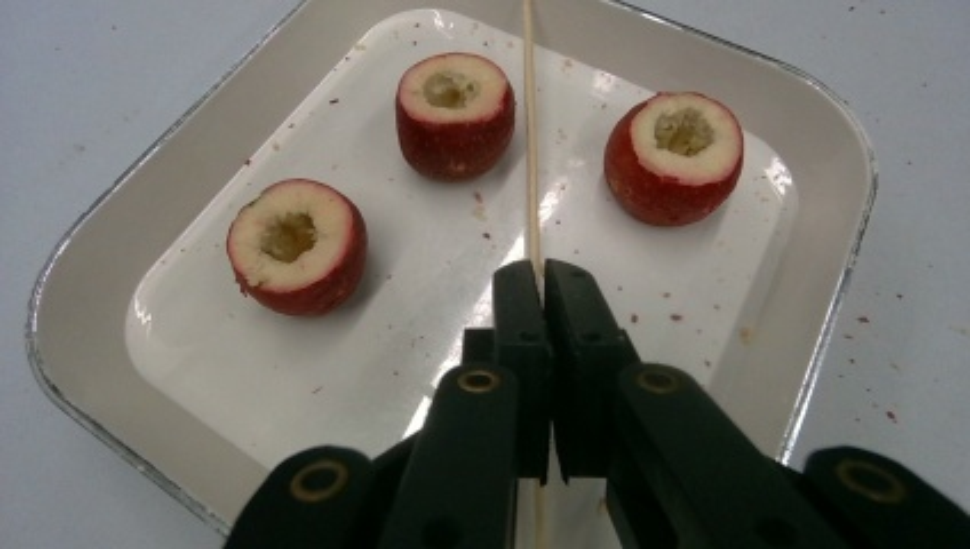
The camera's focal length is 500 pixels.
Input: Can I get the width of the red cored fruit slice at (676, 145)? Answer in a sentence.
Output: The red cored fruit slice at (676, 145) is roughly 2.9 cm across.
